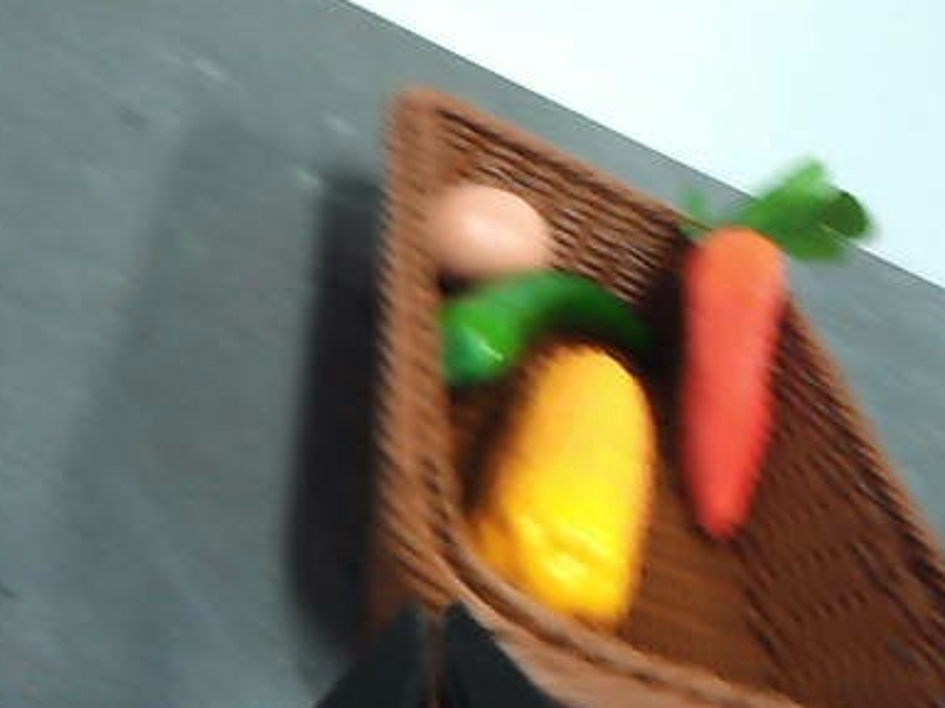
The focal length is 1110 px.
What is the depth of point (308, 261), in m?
0.43
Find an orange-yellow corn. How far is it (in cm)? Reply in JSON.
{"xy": [572, 478], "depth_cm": 29.4}
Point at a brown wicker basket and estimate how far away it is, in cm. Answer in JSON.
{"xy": [857, 637], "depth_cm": 34.7}
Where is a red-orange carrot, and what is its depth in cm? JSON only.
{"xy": [729, 377], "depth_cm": 42.5}
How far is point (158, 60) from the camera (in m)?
0.50
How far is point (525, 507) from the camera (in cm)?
28.0
